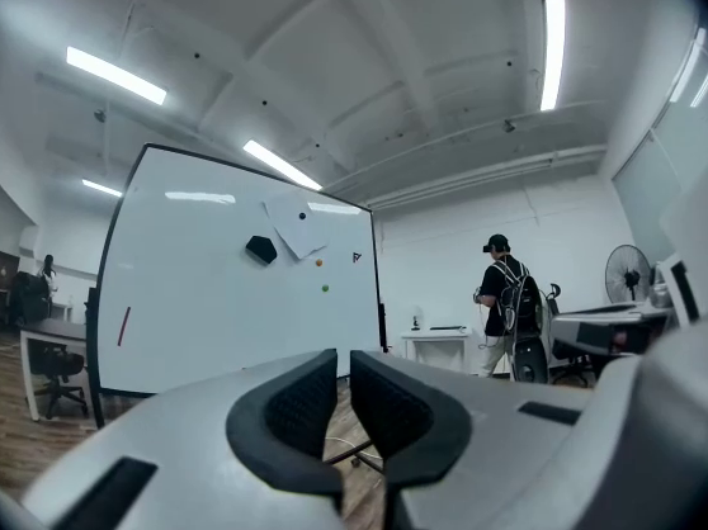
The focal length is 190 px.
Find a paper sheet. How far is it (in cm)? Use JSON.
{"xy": [301, 230], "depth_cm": 85.2}
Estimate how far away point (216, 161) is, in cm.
66.2
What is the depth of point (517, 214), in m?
2.31
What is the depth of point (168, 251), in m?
0.50
